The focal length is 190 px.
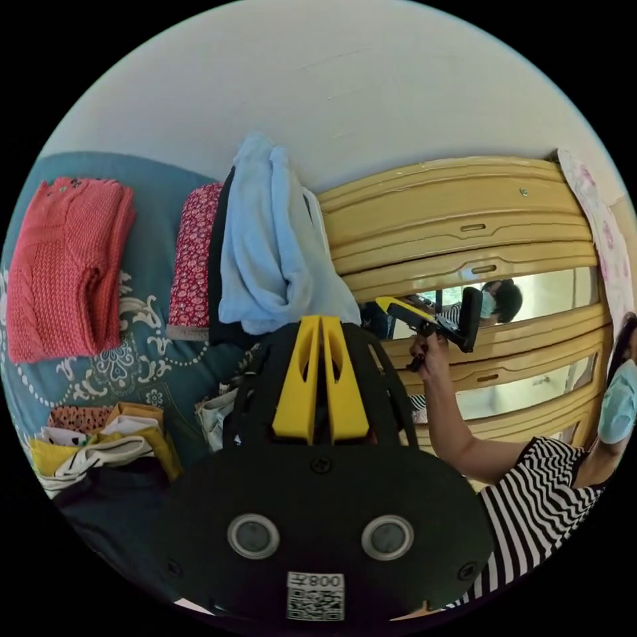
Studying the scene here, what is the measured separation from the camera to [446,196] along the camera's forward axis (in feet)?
1.67

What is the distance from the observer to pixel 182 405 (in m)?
0.37

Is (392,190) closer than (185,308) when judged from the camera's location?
No

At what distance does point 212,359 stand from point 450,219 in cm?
92.7

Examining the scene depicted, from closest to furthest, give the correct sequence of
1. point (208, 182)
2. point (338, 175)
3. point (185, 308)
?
point (185, 308) → point (208, 182) → point (338, 175)

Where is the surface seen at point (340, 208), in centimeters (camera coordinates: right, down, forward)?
(8.6, -51.0, 72.5)

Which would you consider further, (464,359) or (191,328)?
(464,359)

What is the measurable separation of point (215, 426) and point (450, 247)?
0.87m

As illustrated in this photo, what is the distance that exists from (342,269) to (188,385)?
2.249ft

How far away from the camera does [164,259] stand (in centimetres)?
37.7

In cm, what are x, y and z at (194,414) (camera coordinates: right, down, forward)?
(-33.9, 24.2, 39.5)

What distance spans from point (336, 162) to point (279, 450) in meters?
0.89

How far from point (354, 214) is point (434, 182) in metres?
0.36

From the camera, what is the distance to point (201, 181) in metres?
0.47

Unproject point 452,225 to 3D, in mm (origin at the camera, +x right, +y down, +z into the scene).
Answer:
(481, -360, 521)

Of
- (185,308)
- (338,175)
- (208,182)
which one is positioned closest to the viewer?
(185,308)

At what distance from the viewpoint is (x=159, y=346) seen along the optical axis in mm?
355

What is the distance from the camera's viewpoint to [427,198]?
1.794ft

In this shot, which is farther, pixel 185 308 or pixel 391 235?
pixel 391 235

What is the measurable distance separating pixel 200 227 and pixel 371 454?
20.38 inches

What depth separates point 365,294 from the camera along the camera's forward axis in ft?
2.40

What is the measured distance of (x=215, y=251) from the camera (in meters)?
0.35

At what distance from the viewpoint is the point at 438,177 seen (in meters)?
0.50
